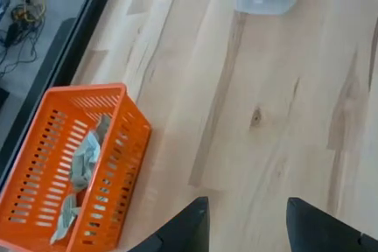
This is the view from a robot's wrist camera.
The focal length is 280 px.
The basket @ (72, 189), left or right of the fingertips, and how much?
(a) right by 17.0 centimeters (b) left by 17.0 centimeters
b
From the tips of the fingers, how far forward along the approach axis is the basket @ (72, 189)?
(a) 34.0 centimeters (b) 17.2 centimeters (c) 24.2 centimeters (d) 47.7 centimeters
b
